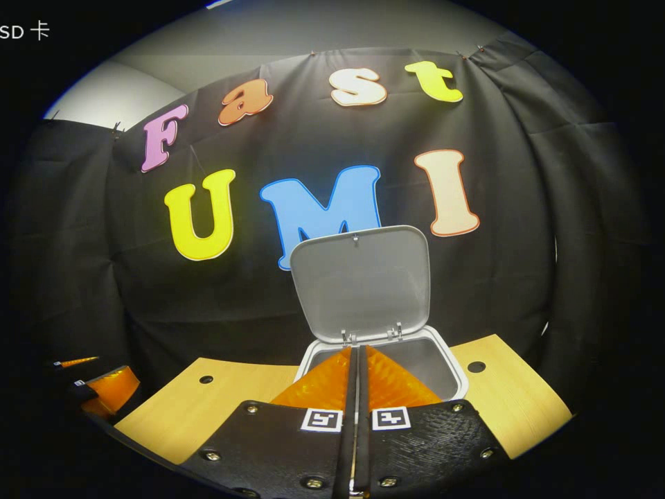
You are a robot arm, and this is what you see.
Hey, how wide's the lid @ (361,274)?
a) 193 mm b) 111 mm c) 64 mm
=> a) 193 mm
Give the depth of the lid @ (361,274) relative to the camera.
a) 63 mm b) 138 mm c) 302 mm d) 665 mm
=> c) 302 mm
